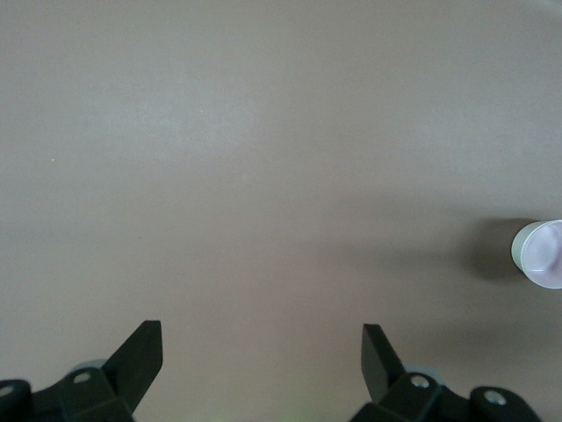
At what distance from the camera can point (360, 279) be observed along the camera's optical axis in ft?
2.062

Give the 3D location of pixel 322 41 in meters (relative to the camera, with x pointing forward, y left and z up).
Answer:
(0.571, -0.066, 0.292)

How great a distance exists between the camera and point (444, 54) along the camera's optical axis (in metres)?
0.571

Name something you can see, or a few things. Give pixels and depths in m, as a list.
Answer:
- white bowl (518,249): 0.590 m
- pink bowl (546,254): 0.588 m

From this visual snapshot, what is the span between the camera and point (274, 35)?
571 millimetres

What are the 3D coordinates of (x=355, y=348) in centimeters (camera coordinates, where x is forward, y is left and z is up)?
(64.6, -13.6, -25.5)

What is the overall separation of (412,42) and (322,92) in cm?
17.0

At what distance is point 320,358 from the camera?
2.136 ft

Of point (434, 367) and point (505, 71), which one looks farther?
point (434, 367)

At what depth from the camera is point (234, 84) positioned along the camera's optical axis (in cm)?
58.5

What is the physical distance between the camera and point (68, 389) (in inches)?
3.99

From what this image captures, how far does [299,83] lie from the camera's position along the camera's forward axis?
0.582 m

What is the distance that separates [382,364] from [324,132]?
51.6cm

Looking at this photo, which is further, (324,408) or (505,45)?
(324,408)

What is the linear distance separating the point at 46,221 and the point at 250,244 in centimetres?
38.3

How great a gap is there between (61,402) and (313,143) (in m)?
0.542

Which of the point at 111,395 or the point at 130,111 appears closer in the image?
the point at 111,395

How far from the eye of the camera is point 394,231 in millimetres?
616
